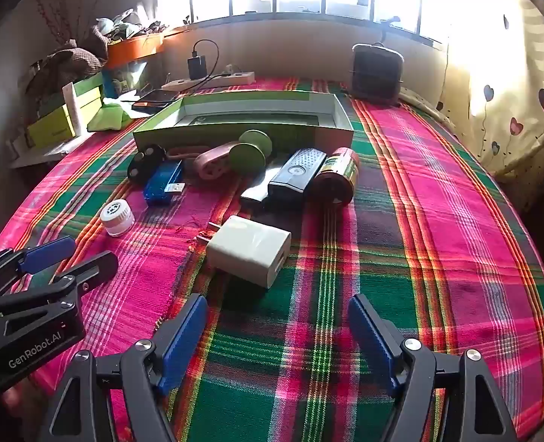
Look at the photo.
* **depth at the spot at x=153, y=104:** 15.2 in
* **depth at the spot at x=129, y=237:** 6.1 in
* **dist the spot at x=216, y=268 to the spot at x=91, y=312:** 3.7 in
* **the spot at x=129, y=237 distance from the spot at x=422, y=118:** 21.8 in
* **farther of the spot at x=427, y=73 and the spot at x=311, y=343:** the spot at x=427, y=73
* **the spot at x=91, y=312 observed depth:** 4.3 in
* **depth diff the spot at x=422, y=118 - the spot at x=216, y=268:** 10.2 in
